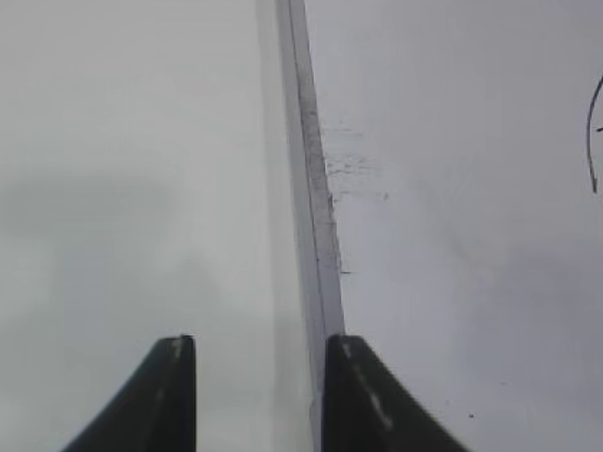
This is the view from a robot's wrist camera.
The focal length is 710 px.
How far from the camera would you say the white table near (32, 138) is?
The white table near (32, 138) lies at roughly 407 millimetres from the camera.
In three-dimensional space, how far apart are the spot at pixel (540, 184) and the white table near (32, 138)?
The estimated distance from the white table near (32, 138) to the spot at pixel (540, 184) is 295 millimetres.
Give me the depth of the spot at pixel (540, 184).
The spot at pixel (540, 184) has a depth from the camera of 414 millimetres.
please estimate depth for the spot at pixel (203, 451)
The image puts the spot at pixel (203, 451) at a depth of 305 millimetres.
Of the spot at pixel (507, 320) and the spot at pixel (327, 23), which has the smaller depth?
For the spot at pixel (507, 320) versus the spot at pixel (327, 23), closer to the camera is the spot at pixel (507, 320).
